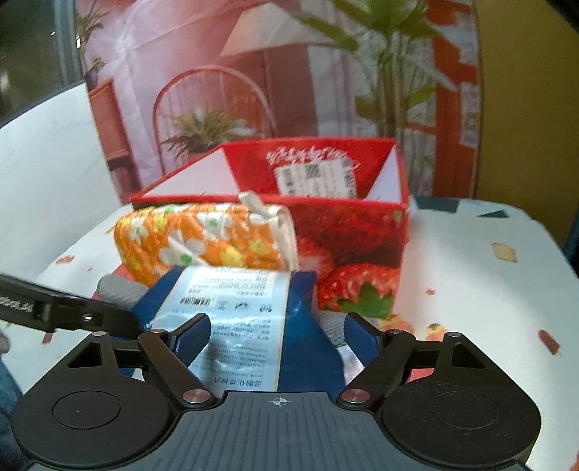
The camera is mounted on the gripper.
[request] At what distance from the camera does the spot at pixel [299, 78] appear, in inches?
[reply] about 20.8 inches
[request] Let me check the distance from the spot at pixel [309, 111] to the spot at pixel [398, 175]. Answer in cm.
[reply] about 41.5 centimeters
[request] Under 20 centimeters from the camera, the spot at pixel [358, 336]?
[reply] yes
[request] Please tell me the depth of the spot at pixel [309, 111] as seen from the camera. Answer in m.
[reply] about 0.571 meters
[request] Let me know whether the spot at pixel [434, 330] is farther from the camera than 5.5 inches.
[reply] yes
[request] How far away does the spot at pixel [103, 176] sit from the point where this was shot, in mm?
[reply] about 1037 millimeters
